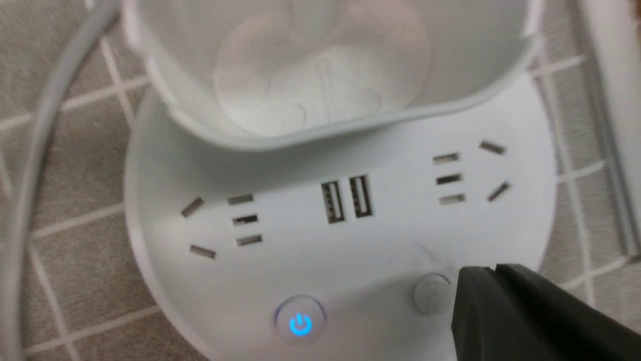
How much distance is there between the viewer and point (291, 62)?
0.132m

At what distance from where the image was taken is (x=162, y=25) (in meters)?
0.091

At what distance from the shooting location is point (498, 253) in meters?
0.141

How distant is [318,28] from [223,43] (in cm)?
2.8

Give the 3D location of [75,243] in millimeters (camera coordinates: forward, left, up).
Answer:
(157, 85, -20)

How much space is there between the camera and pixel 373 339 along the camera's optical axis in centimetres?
14.1

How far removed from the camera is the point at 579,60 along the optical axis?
0.518 feet

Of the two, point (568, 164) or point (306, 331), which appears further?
point (568, 164)

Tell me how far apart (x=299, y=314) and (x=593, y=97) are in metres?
0.126

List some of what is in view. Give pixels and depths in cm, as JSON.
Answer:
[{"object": "plain button", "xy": [432, 294], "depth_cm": 13.9}]

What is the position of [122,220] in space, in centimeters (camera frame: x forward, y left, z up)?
(15.7, 6.9, -1.2)

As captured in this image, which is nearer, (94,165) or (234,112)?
(234,112)

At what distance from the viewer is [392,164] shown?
0.135 metres

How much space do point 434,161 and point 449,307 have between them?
0.045 meters

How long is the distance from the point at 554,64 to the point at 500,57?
3.35 inches

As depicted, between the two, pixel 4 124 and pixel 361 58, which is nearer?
pixel 361 58

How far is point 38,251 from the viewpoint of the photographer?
156 millimetres

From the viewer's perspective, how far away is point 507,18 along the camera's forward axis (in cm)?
8.8
